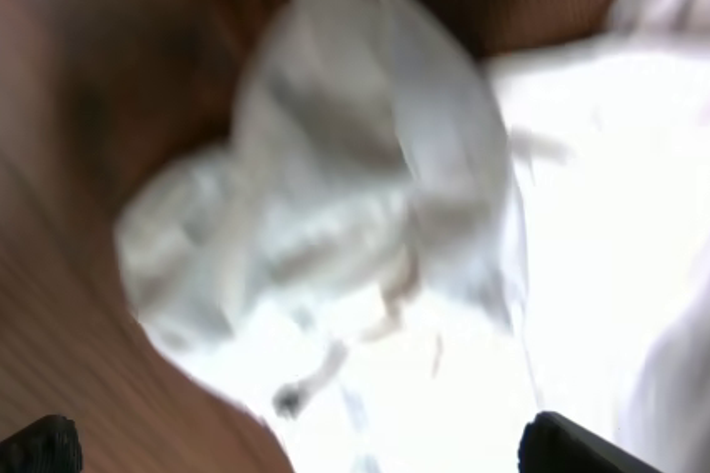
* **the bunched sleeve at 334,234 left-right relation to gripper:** right
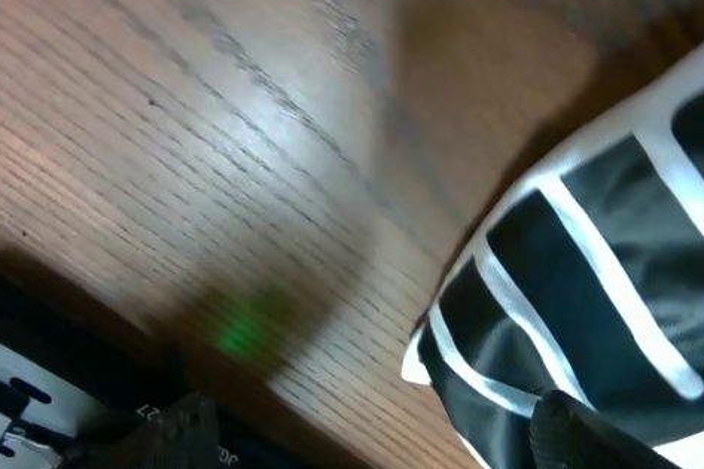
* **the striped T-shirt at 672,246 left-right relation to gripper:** right
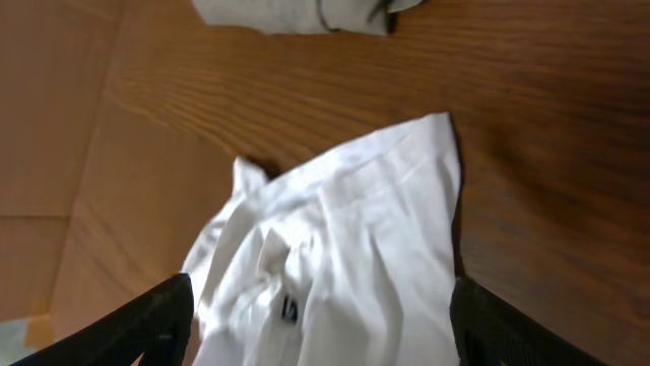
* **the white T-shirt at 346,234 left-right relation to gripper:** right
